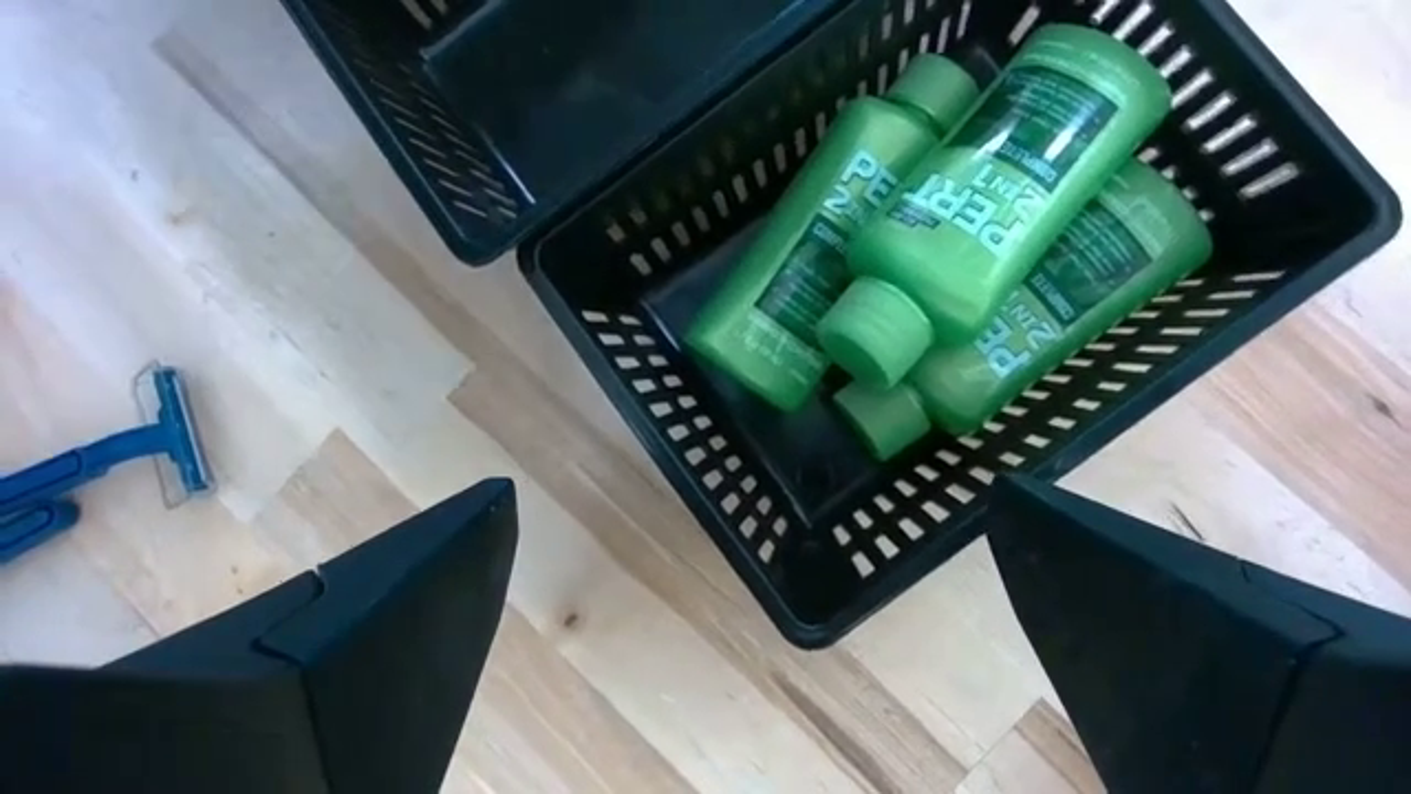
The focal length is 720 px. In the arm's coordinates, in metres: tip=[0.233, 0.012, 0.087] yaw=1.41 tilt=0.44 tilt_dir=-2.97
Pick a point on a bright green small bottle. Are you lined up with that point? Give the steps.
Bright green small bottle: pixel (1134, 243)
Going straight down, the gripper lands at: (789, 481)
Error right in the image ≈ 0.083 m
Error up in the image ≈ 0.059 m
Image right, in the arm's axes = (cos(yaw), sin(yaw)) = (cos(1.41), sin(1.41)) = (0.160, 0.987)
Image up, in the arm's axes = (-sin(yaw), cos(yaw)) = (-0.987, 0.160)
Move = error right × image right + error up × image up = 0.083 × (0.160, 0.987) + 0.059 × (-0.987, 0.160) = (-0.045, 0.091) m
New position = tip + move = (0.233, 0.012) + (-0.045, 0.091) = (0.188, 0.103) m
Distance to move = √((-0.045)² + 0.091²) = 0.102 m
Lined up (within 0.02 m)? 0.102 ≥ 0.02, so no
